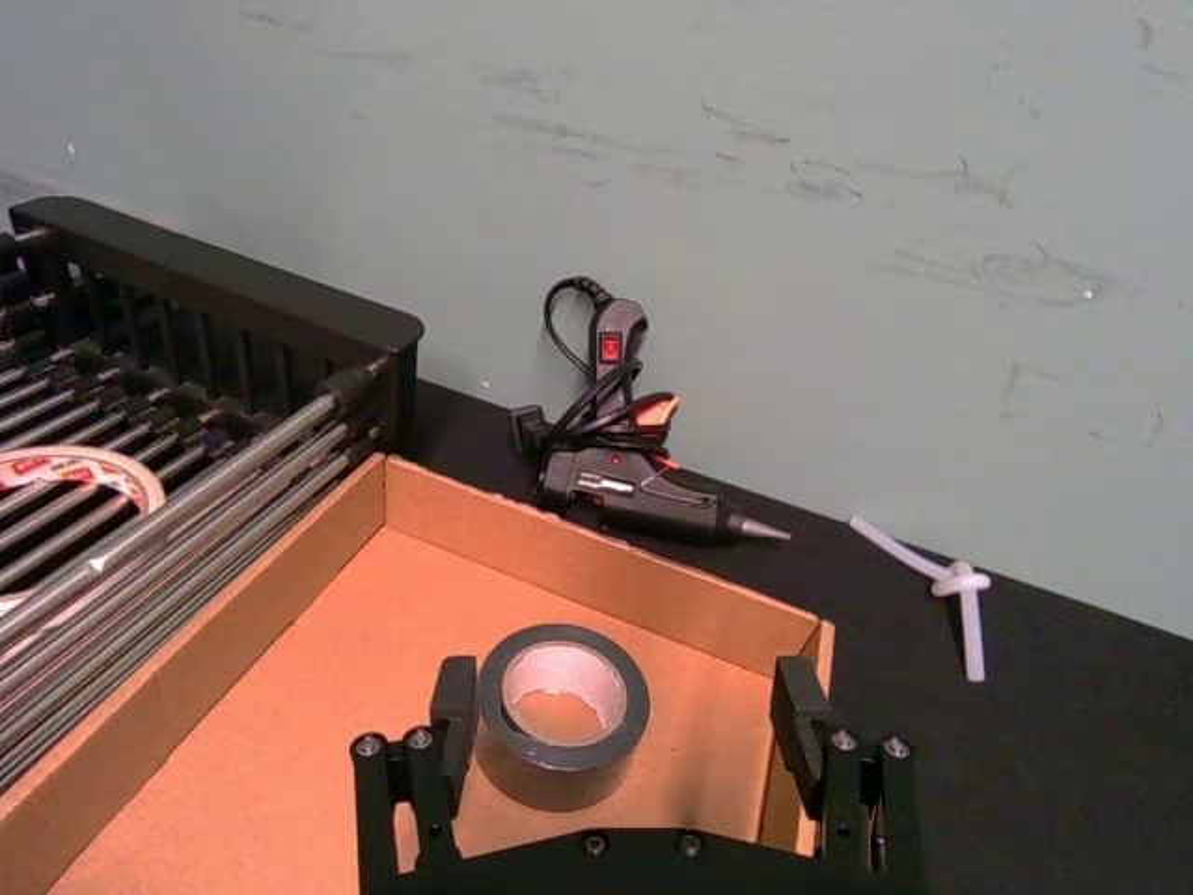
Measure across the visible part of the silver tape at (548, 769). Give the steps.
Physical size: about 6.1 cm
Opposite edges: (561, 810), (566, 626)
Apparent size = sqrt((566 - 561)^2 + (810 - 626)^2) = 184 px
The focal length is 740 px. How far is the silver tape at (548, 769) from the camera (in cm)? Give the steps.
Depth = focal length * physical size / apparent size = 740 * 6.1 / 184 = 24.5 cm
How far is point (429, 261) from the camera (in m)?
0.399
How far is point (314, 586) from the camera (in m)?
0.293
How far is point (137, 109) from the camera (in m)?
0.419
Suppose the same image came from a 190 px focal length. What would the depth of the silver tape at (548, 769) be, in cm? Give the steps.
Depth = focal length * physical size / apparent size = 190 * 6.1 / 184 = 6.3 cm
